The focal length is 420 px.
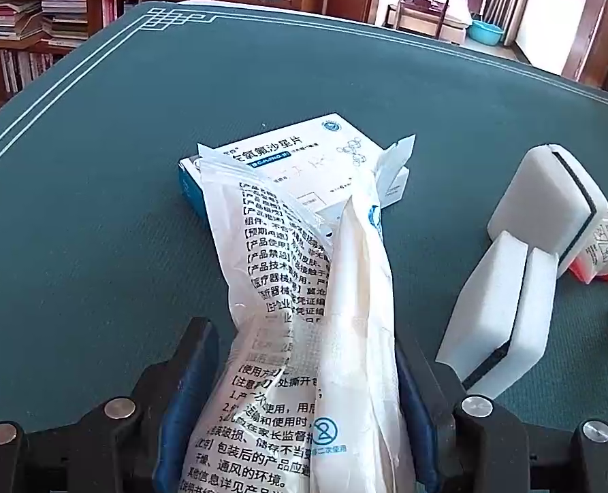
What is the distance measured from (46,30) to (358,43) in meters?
1.63

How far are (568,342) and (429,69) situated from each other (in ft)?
0.95

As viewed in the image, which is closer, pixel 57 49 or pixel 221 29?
pixel 221 29

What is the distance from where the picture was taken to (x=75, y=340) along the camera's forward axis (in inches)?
5.80

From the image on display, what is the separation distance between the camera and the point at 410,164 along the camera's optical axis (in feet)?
0.83

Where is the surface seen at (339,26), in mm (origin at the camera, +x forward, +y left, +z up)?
(416, -39, 241)

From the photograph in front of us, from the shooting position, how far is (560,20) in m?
2.49

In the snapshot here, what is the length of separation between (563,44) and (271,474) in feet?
11.20

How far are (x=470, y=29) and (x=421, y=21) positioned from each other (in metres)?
0.78

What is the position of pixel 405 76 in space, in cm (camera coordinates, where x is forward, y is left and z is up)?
(34.5, -9.1, 15.1)

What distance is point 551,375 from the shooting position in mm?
159

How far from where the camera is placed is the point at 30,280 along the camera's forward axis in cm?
16.1

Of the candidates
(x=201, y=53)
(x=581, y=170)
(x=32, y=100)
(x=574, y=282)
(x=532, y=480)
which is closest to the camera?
(x=532, y=480)

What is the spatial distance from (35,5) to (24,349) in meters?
1.85

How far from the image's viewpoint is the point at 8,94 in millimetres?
1623

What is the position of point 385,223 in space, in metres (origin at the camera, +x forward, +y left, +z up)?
(0.215, -0.042, 0.012)

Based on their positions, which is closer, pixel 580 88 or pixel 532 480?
pixel 532 480

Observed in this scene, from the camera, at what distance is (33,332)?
0.476 feet

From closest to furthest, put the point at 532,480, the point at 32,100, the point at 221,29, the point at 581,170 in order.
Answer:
the point at 532,480, the point at 581,170, the point at 32,100, the point at 221,29

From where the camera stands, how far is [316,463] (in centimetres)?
7.7

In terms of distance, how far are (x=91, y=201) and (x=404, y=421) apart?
18.6 centimetres

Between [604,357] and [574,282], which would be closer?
[604,357]

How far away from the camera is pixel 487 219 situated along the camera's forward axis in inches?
8.92
